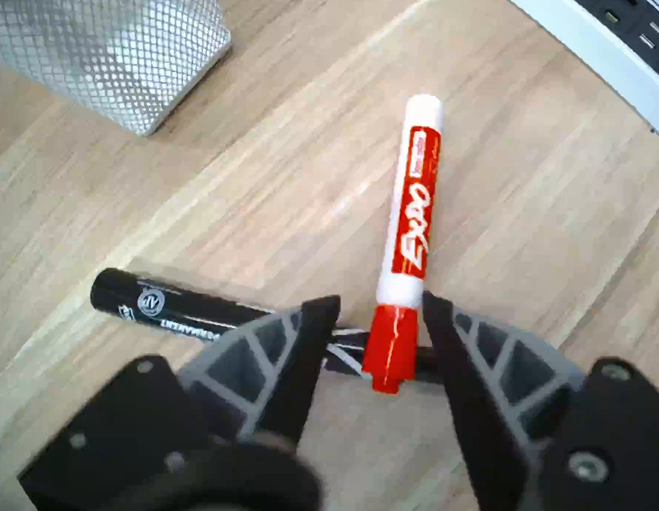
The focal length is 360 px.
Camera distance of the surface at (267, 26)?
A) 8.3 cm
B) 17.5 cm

B

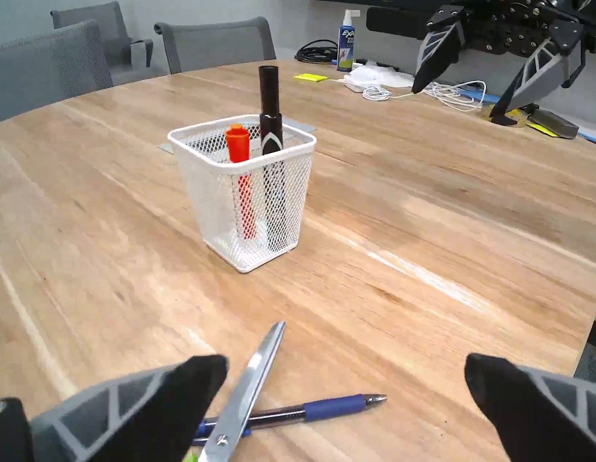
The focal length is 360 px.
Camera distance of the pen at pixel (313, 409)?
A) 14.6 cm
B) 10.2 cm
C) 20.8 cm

C

